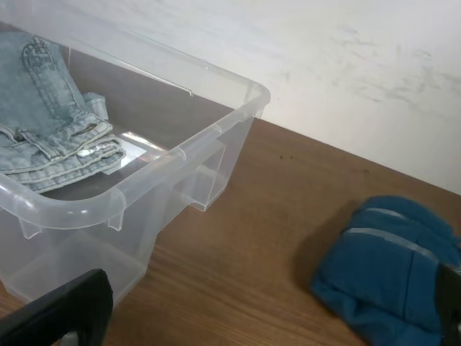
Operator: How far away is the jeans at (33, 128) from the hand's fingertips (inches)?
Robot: 13.8in
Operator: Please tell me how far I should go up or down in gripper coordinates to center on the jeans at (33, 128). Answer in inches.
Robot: down 1.0in
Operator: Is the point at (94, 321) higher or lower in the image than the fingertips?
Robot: lower
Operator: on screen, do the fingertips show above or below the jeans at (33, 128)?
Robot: below
